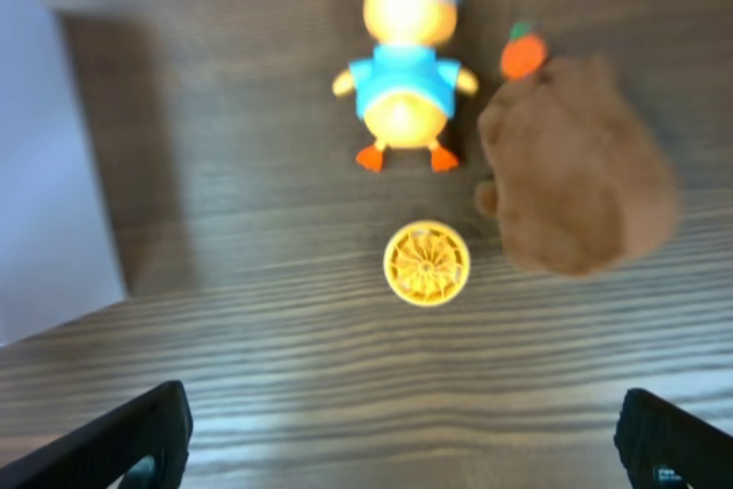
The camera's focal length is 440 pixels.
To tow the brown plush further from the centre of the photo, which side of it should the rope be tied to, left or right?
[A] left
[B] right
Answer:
[B] right
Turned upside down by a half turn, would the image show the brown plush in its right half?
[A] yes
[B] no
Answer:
[B] no
